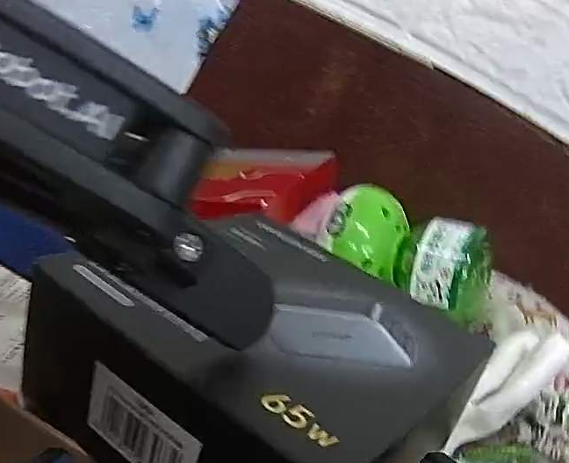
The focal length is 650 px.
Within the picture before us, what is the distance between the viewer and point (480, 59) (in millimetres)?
397

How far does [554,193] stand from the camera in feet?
1.226

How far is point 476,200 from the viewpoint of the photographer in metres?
0.385

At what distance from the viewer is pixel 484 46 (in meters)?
0.395

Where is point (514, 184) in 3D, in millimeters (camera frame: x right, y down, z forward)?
(139, -31, 379)

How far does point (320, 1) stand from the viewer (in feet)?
1.334

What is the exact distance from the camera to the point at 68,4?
40.6 cm

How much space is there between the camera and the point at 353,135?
392 millimetres

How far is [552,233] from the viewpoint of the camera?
0.379 metres

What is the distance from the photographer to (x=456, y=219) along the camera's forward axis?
0.391 m

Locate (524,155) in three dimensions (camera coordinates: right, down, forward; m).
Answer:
(0.144, -0.048, 0.373)
